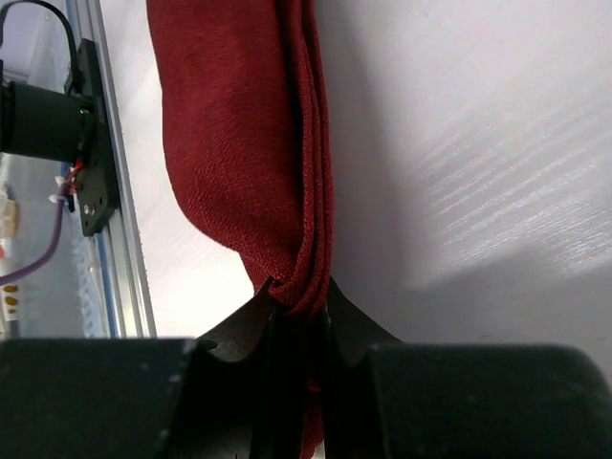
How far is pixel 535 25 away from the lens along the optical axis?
0.102m

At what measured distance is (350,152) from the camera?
14.5 cm

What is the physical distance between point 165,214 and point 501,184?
0.210 metres

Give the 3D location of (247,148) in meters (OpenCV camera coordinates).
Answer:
(-0.019, -0.026, 0.121)

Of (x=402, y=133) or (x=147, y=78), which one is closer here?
(x=402, y=133)

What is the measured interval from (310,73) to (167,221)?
0.539ft

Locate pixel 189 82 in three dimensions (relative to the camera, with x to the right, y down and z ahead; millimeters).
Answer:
(-45, -56, 143)

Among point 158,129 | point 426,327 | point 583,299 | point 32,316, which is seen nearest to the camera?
point 583,299

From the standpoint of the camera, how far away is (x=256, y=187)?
4.63 inches

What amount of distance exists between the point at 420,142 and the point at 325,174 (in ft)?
0.111

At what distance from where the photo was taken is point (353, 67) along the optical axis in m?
0.146

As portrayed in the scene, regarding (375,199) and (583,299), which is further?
(375,199)

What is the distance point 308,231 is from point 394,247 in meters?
0.036

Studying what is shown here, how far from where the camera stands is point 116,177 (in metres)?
0.318

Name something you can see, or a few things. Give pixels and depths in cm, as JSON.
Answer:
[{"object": "napkin", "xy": [239, 143], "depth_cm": 12.2}]

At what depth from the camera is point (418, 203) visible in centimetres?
12.4

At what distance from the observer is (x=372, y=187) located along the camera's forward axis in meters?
0.137

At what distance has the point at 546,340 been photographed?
0.319 ft
